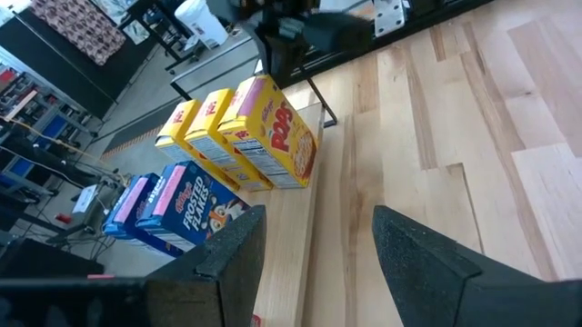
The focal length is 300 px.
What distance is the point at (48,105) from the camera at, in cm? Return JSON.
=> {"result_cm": 433.1}
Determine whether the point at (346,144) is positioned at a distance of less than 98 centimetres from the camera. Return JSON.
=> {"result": true}
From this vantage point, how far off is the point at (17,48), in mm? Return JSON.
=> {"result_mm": 3986}
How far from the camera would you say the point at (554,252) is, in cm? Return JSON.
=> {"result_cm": 23.2}
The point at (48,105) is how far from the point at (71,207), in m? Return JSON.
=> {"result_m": 2.168}
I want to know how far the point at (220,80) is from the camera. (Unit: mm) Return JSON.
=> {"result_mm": 3256}
